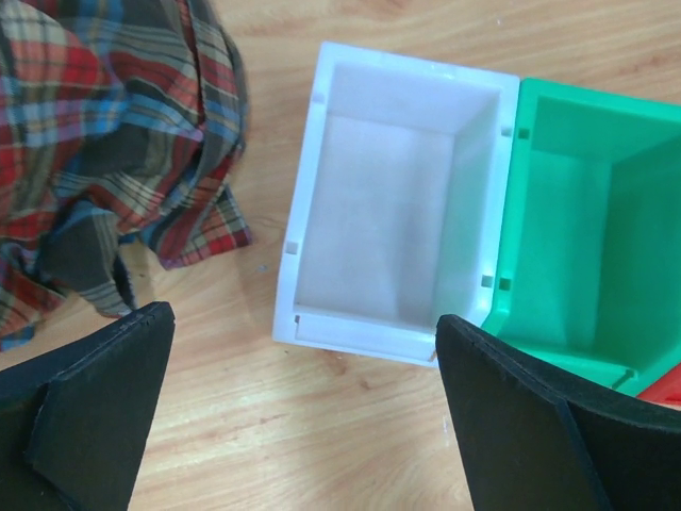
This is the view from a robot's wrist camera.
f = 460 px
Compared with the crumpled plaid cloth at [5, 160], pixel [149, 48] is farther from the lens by 2 inches.
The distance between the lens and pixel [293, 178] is 13 inches.
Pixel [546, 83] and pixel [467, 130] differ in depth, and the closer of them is pixel [546, 83].
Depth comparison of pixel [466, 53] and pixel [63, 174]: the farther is pixel [466, 53].
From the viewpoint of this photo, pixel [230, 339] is 13 inches away.
